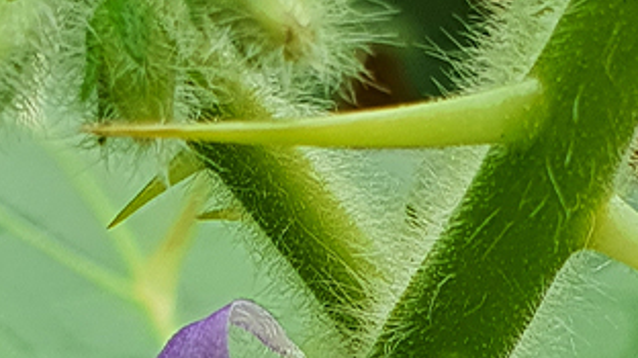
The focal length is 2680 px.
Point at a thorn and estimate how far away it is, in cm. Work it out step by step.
Location: (369, 125)
Edge pixels: (95, 133), (536, 105)
Apparent size = √((536 - 95)² + (133 - 105)²) = 442 px
Physical size ≈ 1.4 cm
Depth = focal length · physical size / apparent size = 2680 · 1.4 / 442 = 8.5 cm
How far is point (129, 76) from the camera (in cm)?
8.6
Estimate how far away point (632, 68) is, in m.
0.09
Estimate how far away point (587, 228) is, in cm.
9.1
